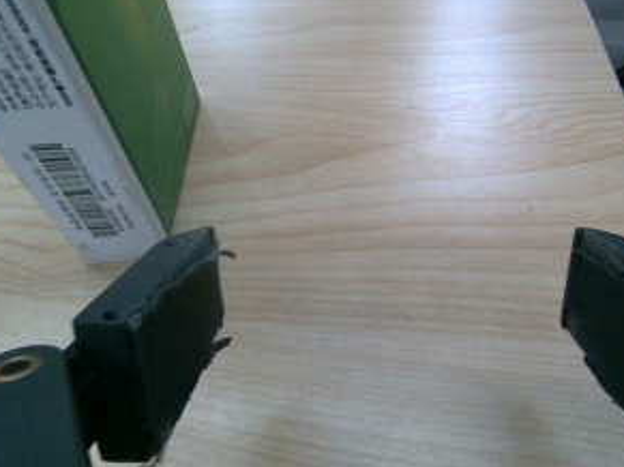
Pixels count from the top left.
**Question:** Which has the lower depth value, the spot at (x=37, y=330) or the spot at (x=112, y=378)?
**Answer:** The spot at (x=112, y=378).

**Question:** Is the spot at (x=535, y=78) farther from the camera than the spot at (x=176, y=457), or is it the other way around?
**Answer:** The spot at (x=535, y=78).

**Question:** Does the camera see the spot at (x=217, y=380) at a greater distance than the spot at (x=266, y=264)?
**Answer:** No.

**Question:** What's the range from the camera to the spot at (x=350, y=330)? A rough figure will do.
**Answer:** 132mm.

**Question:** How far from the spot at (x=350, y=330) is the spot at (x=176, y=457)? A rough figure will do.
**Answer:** 53mm.

